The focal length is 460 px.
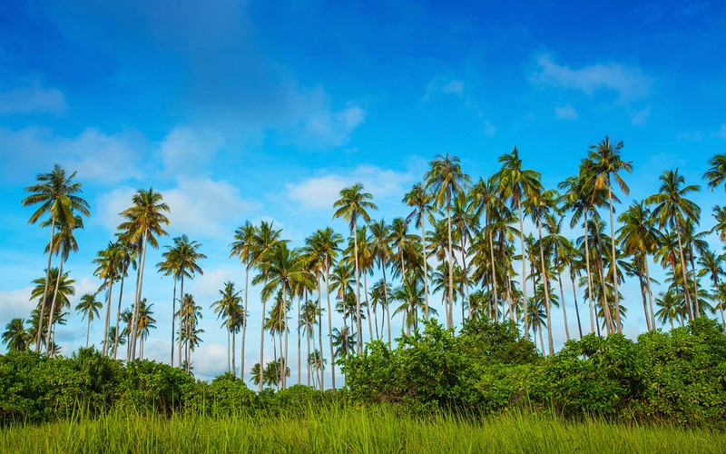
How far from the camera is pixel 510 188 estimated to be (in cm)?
3719

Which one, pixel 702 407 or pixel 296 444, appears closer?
pixel 296 444

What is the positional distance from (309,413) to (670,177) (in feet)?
139

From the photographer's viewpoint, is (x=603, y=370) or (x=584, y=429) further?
(x=603, y=370)

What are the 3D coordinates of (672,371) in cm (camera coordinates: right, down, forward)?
(1044, 488, 1545)

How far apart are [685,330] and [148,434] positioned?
1775 centimetres

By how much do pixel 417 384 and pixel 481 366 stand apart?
5208mm

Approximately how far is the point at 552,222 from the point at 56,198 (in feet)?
134

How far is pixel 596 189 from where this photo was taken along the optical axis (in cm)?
3684

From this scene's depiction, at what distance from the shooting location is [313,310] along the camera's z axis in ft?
209

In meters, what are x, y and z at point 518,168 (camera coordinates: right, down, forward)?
(12.54, -4.72, 36.94)

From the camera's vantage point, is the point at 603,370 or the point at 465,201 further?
the point at 465,201

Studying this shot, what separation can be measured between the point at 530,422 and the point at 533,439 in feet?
2.73

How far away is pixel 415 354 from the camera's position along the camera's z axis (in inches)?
569

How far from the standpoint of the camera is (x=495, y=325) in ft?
98.5

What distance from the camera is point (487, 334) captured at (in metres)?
30.1

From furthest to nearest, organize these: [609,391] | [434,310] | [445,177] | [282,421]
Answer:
1. [434,310]
2. [445,177]
3. [609,391]
4. [282,421]

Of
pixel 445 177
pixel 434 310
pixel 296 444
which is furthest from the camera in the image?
pixel 434 310

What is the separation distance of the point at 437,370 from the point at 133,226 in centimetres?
3624

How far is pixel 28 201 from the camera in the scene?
35.8 meters

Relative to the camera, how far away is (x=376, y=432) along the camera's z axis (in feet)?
17.3

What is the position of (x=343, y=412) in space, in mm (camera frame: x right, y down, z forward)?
(-263, 2498, 6168)

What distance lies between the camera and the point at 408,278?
5081 cm
